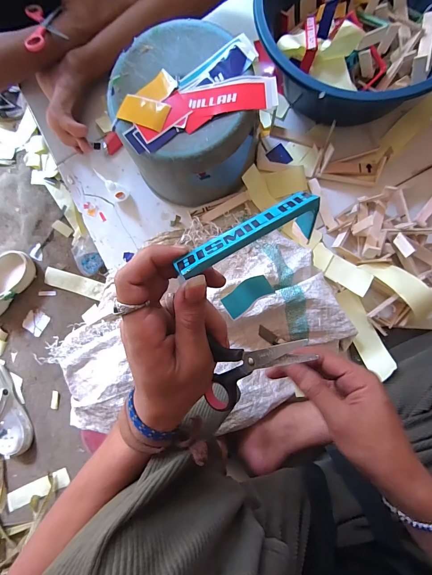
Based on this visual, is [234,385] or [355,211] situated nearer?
[234,385]

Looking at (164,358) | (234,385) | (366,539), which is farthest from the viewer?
(366,539)

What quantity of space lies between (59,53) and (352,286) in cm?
70.0

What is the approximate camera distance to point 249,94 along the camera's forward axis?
0.43m

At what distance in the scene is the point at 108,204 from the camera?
2.033ft

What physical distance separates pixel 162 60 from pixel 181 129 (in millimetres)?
117

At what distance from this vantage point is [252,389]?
483mm

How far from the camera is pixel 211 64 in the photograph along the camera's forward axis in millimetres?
438

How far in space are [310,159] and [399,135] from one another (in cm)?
16.6

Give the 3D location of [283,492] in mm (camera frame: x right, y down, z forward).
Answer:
(83, 254, 366)

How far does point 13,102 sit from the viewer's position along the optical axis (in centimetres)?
74.3

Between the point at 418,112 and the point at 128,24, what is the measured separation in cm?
56.0

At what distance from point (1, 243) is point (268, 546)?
83.7cm

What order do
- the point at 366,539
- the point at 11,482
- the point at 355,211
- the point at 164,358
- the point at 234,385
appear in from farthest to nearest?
the point at 11,482 > the point at 355,211 > the point at 366,539 > the point at 234,385 > the point at 164,358

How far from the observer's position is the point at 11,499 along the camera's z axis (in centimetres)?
75.2

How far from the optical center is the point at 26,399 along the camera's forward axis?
773 mm

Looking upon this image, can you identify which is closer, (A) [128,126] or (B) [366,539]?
(B) [366,539]

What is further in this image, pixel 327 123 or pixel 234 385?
pixel 327 123

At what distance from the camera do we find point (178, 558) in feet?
0.53

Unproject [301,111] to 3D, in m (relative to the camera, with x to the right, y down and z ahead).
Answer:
(0.165, -0.339, 0.571)

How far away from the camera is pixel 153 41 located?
0.46 metres

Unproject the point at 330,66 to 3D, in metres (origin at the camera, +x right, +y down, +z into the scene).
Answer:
(0.193, -0.372, 0.500)

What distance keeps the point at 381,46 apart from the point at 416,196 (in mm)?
267
